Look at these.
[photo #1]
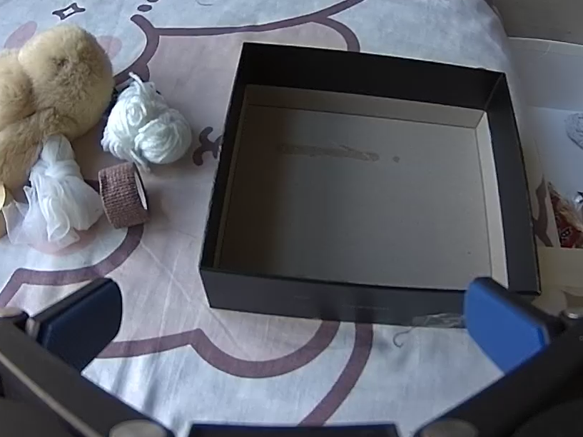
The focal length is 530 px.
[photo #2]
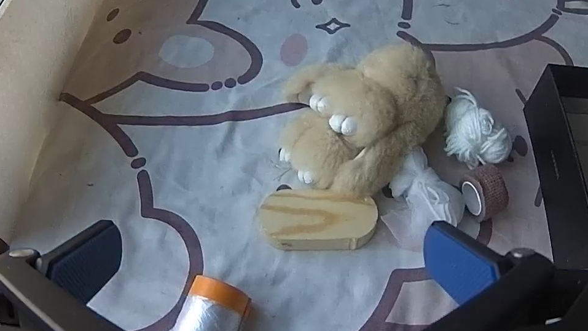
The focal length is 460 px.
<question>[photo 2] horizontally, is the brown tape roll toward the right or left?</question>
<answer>right</answer>
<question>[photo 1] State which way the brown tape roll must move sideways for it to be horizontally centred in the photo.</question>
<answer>right</answer>
